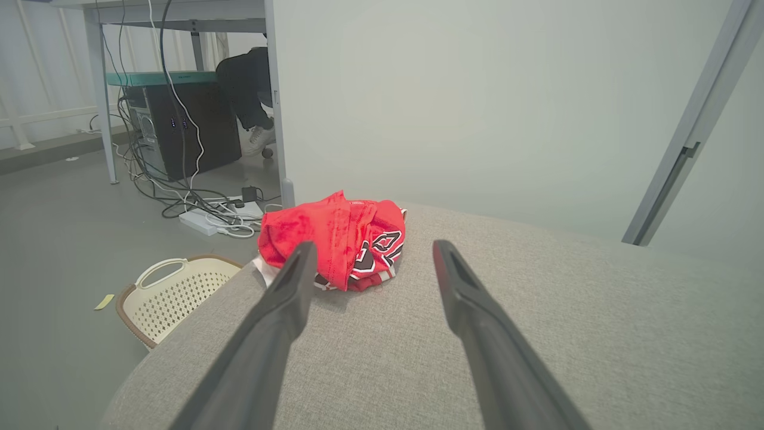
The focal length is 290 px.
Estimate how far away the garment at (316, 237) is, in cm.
31.0
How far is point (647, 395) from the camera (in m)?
0.220
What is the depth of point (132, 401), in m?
0.217
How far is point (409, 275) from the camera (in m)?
0.343
